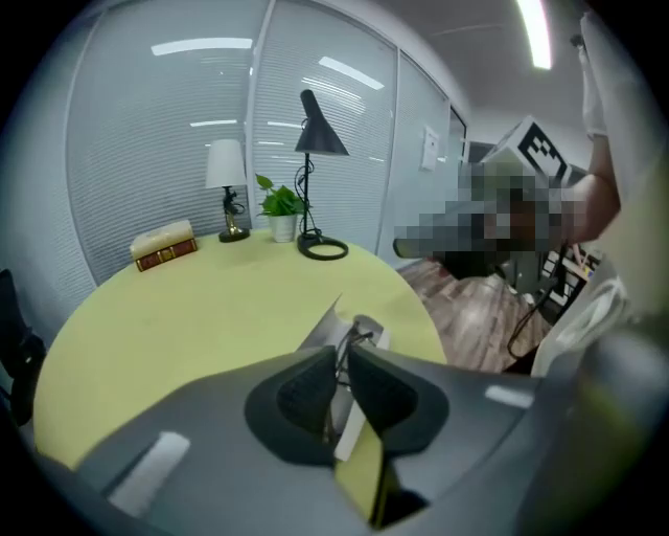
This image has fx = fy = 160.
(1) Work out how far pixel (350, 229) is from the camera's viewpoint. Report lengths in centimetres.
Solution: Around 127.6 cm
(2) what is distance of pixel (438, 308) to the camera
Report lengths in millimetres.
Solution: Around 1372 mm
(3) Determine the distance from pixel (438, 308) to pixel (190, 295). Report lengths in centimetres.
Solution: Around 175.2 cm
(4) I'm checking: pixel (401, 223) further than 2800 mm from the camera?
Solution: No
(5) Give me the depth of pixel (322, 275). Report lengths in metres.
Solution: Around 0.361 m
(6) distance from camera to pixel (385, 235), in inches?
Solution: Around 60.1 in
